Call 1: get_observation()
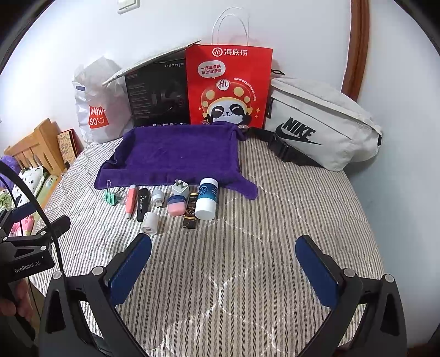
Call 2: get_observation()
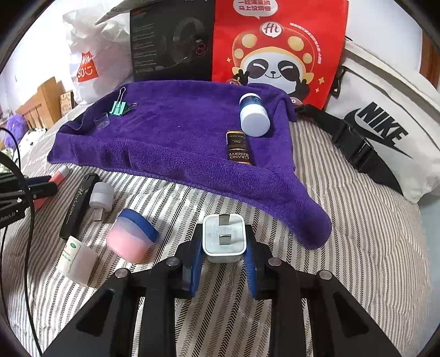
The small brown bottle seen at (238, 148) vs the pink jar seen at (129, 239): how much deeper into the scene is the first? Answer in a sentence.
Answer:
Relative to the camera, the small brown bottle seen at (238, 148) is deeper than the pink jar seen at (129, 239) by 7.0 cm.
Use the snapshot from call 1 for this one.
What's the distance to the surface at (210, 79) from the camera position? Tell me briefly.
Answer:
The depth of the surface at (210, 79) is 39.6 cm.
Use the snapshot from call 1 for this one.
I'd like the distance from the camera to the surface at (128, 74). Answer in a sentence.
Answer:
The distance from the camera to the surface at (128, 74) is 37.3 cm.
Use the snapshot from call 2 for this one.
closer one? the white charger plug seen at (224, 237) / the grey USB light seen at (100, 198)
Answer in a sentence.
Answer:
The nearer to the camera, of the white charger plug seen at (224, 237) and the grey USB light seen at (100, 198), is the white charger plug.
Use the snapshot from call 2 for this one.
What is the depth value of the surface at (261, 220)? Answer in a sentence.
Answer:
The surface at (261, 220) appears at a camera distance of 13.5 cm.
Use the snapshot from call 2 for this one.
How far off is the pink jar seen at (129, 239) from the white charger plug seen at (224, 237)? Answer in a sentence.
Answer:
The estimated distance from the pink jar seen at (129, 239) to the white charger plug seen at (224, 237) is 6.7 cm.
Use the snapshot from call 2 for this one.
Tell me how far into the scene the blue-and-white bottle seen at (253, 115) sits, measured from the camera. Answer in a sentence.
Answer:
Measured from the camera, the blue-and-white bottle seen at (253, 115) is 18.4 cm away.
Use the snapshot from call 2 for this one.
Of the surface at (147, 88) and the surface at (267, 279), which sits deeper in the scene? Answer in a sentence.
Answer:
Of the surface at (147, 88) and the surface at (267, 279), the more distant from the viewpoint is the surface at (147, 88).
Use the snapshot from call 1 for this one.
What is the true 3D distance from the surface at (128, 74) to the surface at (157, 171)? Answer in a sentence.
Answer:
The direct distance between the surface at (128, 74) and the surface at (157, 171) works out to 35.6 cm.
